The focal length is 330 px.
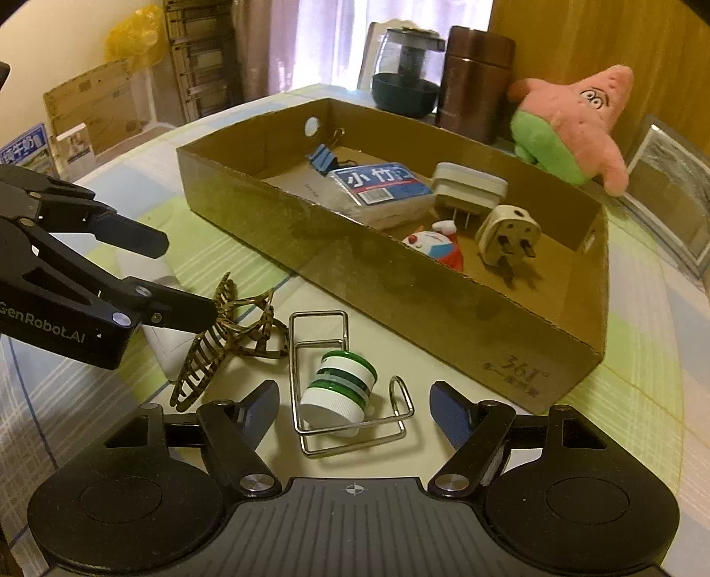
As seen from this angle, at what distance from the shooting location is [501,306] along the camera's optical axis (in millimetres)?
145

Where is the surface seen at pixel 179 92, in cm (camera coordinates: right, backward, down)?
(-108.8, -154.3, -134.0)

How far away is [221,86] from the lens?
1795 mm

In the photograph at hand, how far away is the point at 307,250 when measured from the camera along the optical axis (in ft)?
0.680

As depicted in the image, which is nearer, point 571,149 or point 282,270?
point 282,270

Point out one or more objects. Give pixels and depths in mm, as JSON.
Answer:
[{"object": "green-and-white capped bottle", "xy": [339, 392], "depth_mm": 147}]

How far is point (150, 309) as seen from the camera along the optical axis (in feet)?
0.395

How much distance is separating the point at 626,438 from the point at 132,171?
0.574m

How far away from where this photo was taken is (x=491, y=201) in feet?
0.839

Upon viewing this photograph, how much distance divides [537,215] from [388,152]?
0.183m

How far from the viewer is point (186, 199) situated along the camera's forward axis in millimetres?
272

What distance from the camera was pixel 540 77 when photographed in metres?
0.397

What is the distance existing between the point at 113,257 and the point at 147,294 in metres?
0.177

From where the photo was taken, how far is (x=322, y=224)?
183 mm

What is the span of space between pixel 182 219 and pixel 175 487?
0.921 feet

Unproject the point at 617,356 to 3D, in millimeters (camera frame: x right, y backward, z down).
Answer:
(215, -207, 40)

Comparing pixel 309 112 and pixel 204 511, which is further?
pixel 309 112

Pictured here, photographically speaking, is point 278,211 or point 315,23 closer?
point 278,211
